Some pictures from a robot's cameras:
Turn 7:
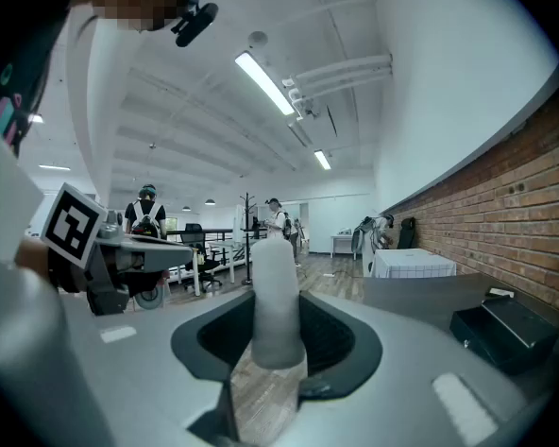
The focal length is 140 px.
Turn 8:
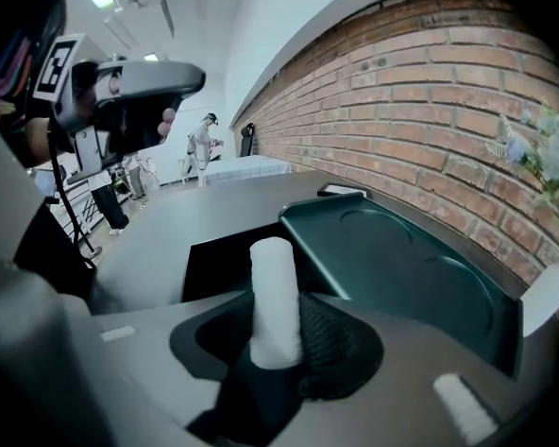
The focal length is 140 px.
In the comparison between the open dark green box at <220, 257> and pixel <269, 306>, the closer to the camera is pixel <269, 306>.
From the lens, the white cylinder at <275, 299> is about 0.09 meters away.
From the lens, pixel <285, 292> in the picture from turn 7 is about 0.09 meters away.
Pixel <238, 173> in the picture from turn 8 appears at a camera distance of 0.84 meters.
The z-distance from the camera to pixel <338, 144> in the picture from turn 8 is 0.53 meters.
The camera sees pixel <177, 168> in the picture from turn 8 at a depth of 3.22 meters.
